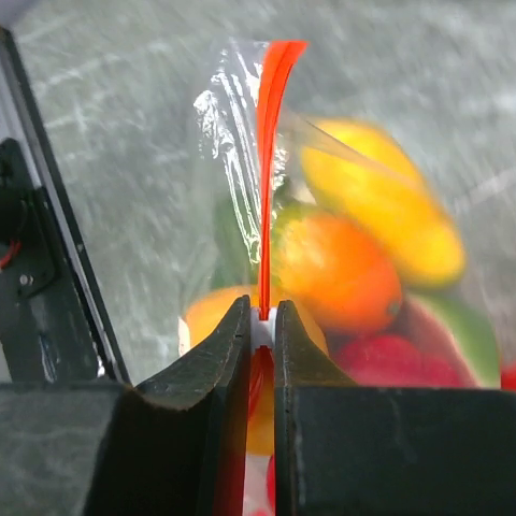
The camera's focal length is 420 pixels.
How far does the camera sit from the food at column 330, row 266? 183 millimetres
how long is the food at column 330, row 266 69 millimetres
